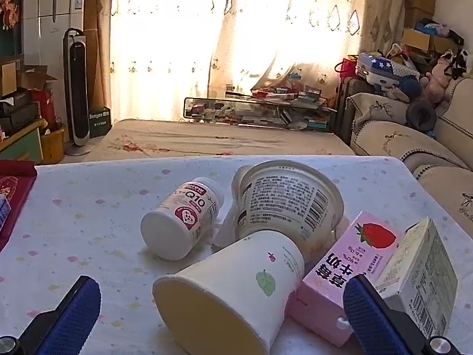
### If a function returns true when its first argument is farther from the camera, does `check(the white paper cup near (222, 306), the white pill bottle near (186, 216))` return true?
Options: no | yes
no

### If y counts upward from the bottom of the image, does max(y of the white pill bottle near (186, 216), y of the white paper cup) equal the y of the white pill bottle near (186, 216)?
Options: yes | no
yes

